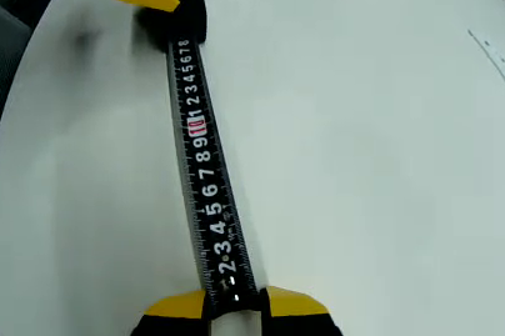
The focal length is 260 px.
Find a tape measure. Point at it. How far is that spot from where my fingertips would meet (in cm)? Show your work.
Where the fingertips would meet: at (245, 285), depth ≈ 12.5 cm
Tape measure: at (221, 252), depth ≈ 12.0 cm
Ahead = object depth − fingertip depth = 12.0 − 12.5 = -0.5 cm
Right of the fingertips ≈ -1.1 cm
Down from the fingertips ≈ -2.0 cm
Straight-line distance = √(ahead² + right² + down²) = √((-0.5)² + (-1.1)² + (-2.0)²) = 2.3 cm
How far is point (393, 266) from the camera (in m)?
0.127
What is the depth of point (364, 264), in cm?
13.0
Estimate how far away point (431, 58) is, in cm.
19.6
